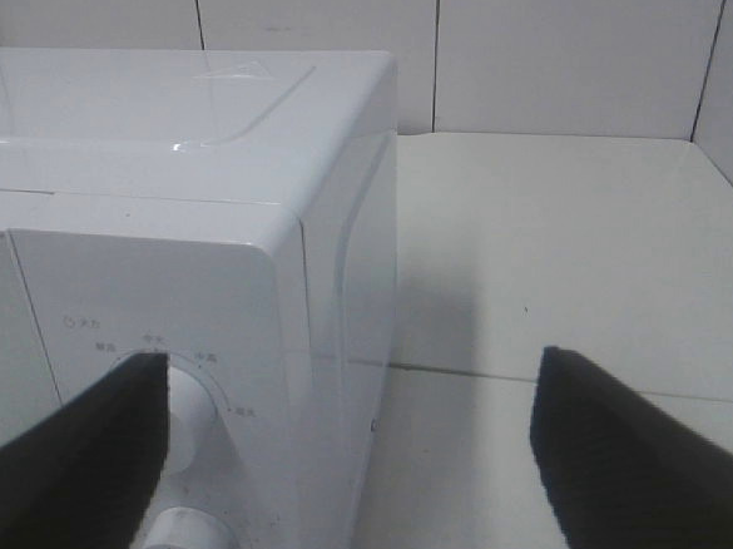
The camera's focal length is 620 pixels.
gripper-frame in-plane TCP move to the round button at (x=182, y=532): 6 cm to the left, 13 cm down
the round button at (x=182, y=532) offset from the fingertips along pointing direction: 9 cm
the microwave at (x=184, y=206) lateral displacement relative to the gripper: 6 cm to the left
